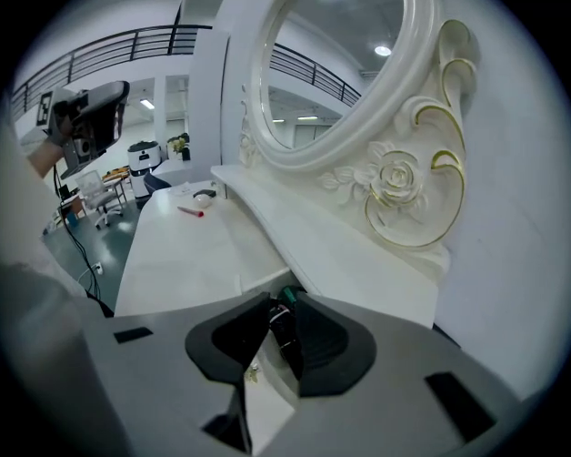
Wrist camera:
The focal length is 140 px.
The spot at (271, 151) and the spot at (355, 112) differ in depth, and the closer of them is the spot at (355, 112).
Between the spot at (271, 151) and the spot at (365, 116), the distance is 246 mm.
Looking through the camera, the spot at (233, 110) is about 605 mm away.
The Euclidean distance from the spot at (233, 110) to the spot at (288, 173) measures 680 mm.
